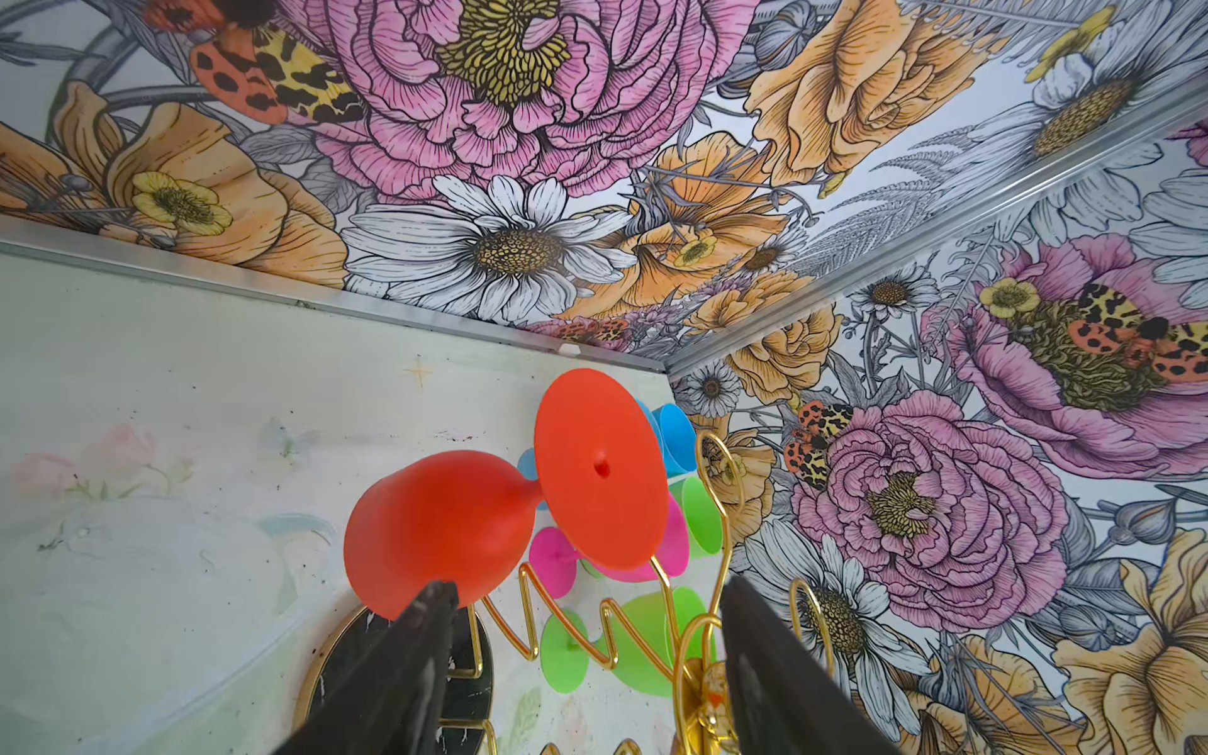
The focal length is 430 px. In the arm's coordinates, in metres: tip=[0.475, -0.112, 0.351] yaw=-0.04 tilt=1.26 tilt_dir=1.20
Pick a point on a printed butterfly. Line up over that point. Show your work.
Printed butterfly: at (258, 69)
Where the gripper would land: (224, 686)
Offset right in the image ≈ -0.145 m (measured in the arm's xy plane; from this camera angle, the point appears right of the landing spot)
Offset up in the image ≈ 0.289 m
Image right, in the arm's axes = (cos(yaw), sin(yaw)) = (cos(-0.04), sin(-0.04)) = (0.999, -0.040)
Image up, in the arm's axes = (-sin(yaw), cos(yaw)) = (0.040, 0.999)
Move = offset right · image right + offset up · image up = -0.145 · (0.999, -0.040) + 0.289 · (0.040, 0.999) = (-0.133, 0.295) m
New position = tip + move = (0.475, -0.112) + (-0.133, 0.295) = (0.342, 0.183) m
Distance to move = √((-0.133)² + 0.295²) = 0.324 m
Lined up before the move (within 0.02 m)? 0.324 ≥ 0.02, so no
